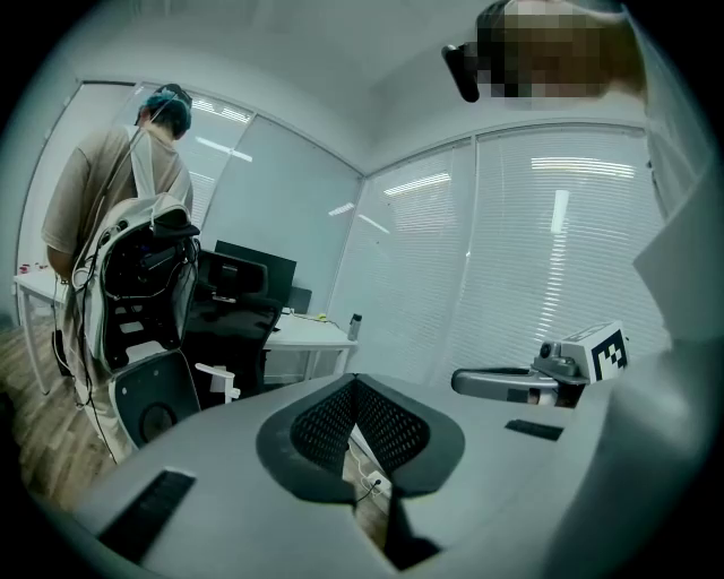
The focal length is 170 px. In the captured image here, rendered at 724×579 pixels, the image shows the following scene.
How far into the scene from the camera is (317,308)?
1688 mm

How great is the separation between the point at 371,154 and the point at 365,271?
5.023ft

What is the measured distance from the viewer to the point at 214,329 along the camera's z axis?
63.7cm

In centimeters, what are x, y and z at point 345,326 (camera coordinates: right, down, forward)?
(-12.3, 32.9, 149.9)

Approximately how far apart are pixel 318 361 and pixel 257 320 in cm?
114.7

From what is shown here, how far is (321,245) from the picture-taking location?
1.61 meters

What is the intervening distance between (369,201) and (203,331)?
67.03 inches

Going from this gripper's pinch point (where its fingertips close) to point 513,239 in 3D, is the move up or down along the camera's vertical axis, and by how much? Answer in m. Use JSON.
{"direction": "up", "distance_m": 0.305}

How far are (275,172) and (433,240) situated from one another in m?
1.38

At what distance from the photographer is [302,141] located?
1263 millimetres

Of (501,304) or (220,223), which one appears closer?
(501,304)

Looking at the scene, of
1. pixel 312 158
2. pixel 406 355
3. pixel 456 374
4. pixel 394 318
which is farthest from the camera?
pixel 312 158

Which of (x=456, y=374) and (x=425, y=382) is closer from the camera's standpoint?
(x=456, y=374)

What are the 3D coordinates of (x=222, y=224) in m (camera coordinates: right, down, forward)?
(-1.033, -0.492, 1.041)

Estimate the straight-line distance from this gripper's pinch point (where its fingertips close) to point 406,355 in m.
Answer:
1.00

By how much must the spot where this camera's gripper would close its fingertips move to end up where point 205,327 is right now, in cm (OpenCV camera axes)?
(-69.9, 11.7, 49.5)

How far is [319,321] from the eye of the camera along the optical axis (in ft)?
4.97

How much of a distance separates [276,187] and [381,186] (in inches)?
38.49

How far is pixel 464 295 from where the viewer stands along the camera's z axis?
0.82m

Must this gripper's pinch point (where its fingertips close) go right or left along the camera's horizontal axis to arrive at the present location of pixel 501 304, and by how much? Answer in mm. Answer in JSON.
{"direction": "right", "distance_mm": 666}

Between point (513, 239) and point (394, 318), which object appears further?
point (394, 318)

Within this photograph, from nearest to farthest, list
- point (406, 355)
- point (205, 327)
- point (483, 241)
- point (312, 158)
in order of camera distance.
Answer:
point (205, 327) → point (483, 241) → point (406, 355) → point (312, 158)

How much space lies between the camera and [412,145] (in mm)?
1290

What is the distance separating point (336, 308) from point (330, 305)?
111 millimetres

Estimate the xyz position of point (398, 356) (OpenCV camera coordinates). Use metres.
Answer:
(0.252, 0.431, 1.036)

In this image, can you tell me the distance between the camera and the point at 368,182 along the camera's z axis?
68.03 inches

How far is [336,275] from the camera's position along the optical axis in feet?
5.80
